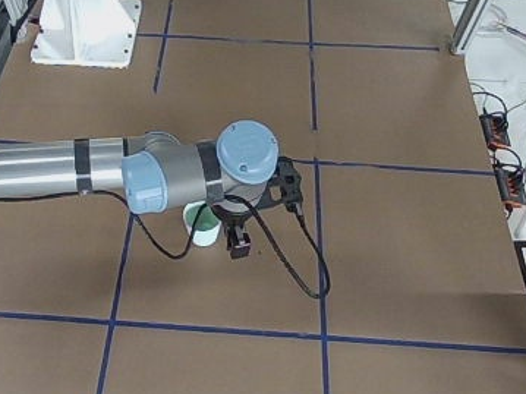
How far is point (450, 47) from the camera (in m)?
1.435
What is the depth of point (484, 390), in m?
0.954
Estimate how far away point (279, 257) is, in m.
1.098
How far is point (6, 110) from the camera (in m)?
1.323
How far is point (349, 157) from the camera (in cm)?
124.6
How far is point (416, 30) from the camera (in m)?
1.503
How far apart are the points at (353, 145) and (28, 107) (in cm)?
79.5
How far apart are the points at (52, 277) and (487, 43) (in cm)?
139.9
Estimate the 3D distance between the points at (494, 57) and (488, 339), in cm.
91.9
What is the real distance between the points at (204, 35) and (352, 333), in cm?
87.1
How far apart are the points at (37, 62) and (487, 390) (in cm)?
124.6
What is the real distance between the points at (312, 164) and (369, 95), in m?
0.270
